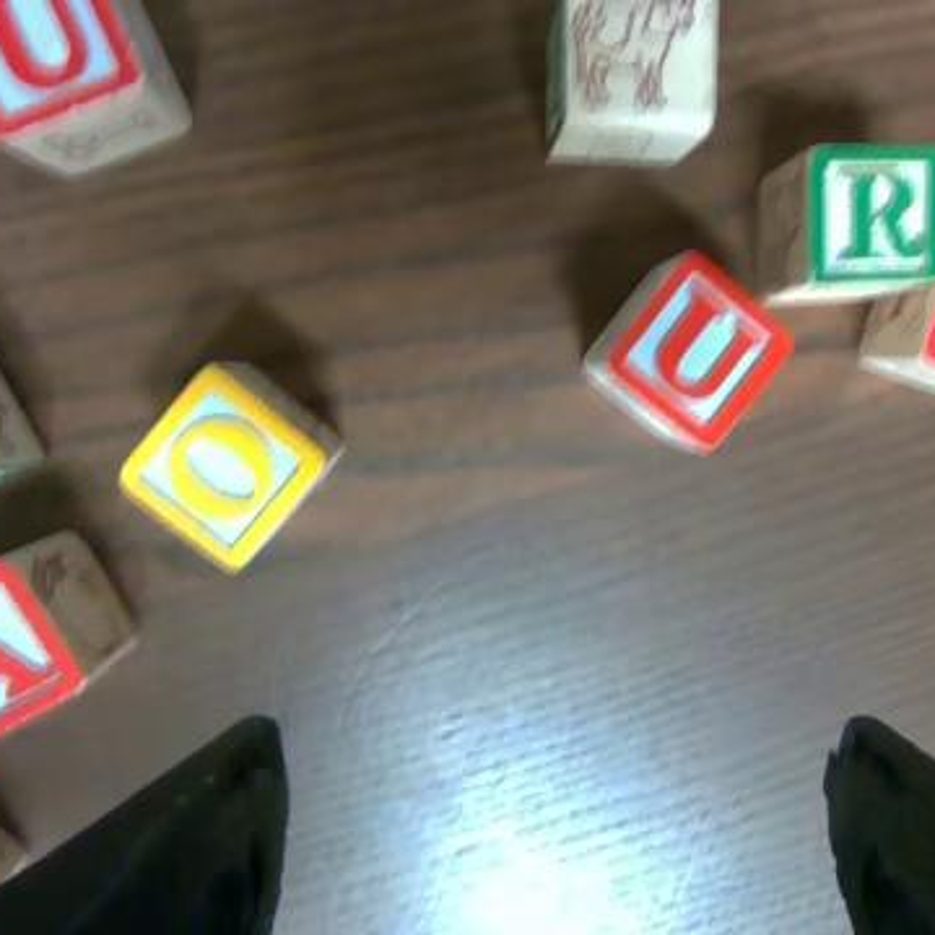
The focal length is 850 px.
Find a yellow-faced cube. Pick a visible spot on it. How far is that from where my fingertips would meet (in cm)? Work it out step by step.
Where the fingertips would meet: pixel (543, 767), depth ≈ 9.5 cm
Yellow-faced cube: pixel (229, 463), depth ≈ 16.3 cm
Forward = object depth - fingertip depth = 16.3 - 9.5 = 6.8 cm
Right of the fingertips ≈ -6.1 cm
Down from the fingertips ≈ -3.5 cm
Straight-line distance = sqrt(forward^2 + right^2 + down^2) = sqrt(6.8^2 + (-6.1)^2 + (-3.5)^2) = 9.8 cm
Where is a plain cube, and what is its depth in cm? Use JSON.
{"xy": [635, 48], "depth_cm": 16.4}
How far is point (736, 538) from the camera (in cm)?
21.1
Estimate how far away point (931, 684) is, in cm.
22.2
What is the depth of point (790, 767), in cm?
22.0
